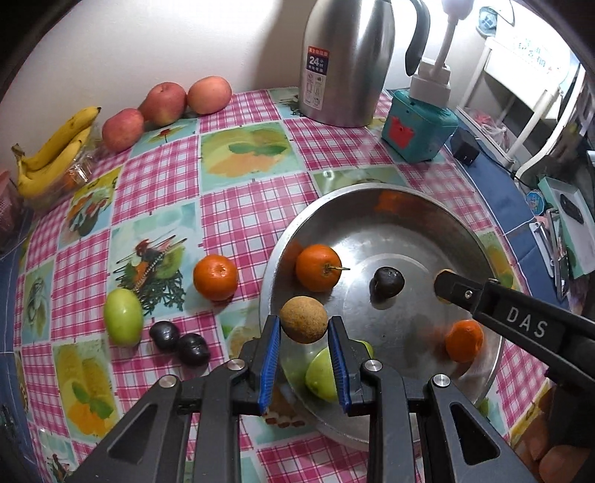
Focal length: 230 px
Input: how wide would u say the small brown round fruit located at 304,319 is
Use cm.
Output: Close to 2.5 centimetres.
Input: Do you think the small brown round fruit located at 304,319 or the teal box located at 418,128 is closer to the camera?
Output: The small brown round fruit, I think.
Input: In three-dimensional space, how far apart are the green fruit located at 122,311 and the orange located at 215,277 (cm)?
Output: They're about 8.5 centimetres apart.
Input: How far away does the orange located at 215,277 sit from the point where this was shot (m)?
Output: The orange located at 215,277 sits about 0.159 metres away.
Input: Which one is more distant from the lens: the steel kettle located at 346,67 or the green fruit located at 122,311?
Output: Looks like the steel kettle.
